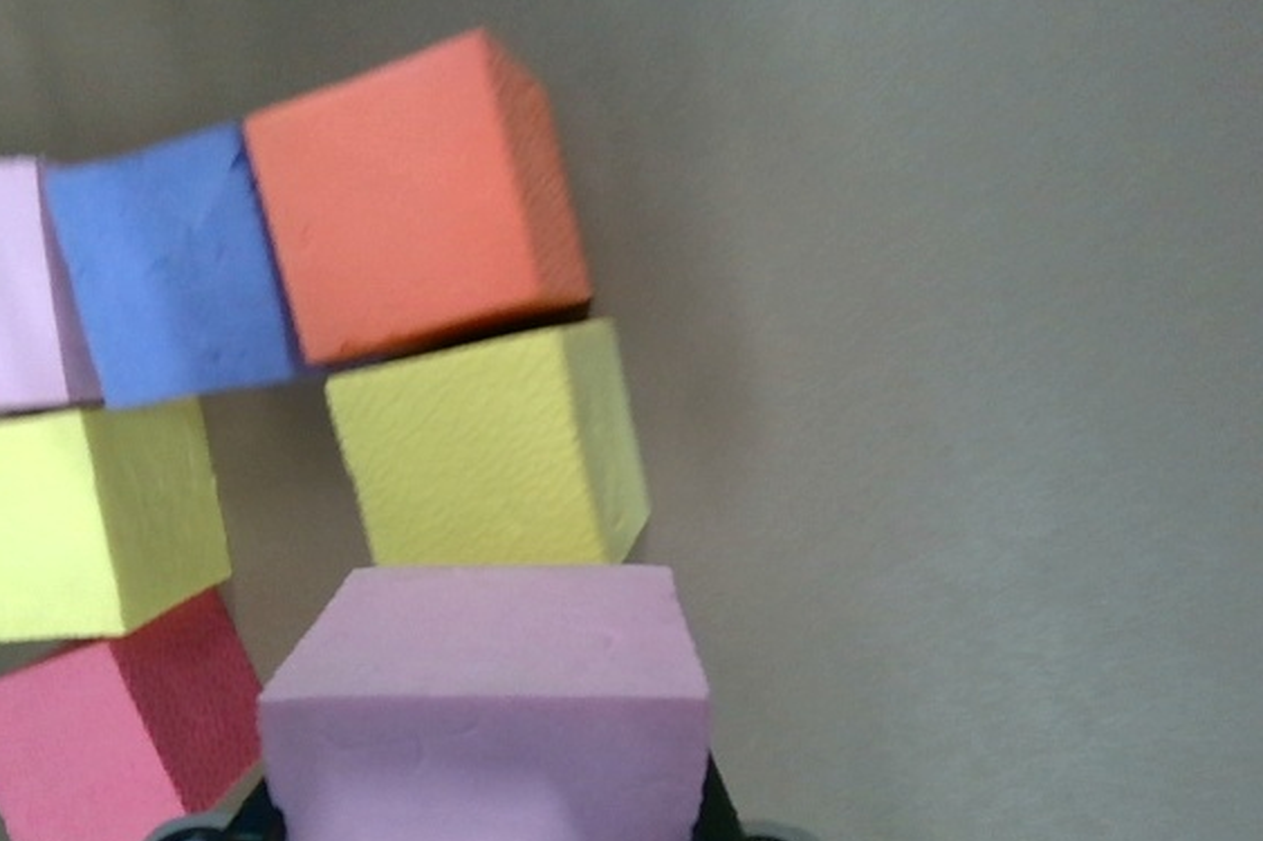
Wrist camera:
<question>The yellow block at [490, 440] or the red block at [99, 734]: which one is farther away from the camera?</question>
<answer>The red block.</answer>
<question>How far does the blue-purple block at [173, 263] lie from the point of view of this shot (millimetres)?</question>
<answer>218 millimetres.</answer>
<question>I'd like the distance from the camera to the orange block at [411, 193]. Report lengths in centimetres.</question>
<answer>19.7 centimetres.</answer>
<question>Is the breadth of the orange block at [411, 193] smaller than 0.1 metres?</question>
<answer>Yes.</answer>
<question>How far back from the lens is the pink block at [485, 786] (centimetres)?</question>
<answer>12.5 centimetres.</answer>
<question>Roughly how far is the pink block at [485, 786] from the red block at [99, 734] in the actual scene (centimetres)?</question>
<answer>17.8 centimetres.</answer>
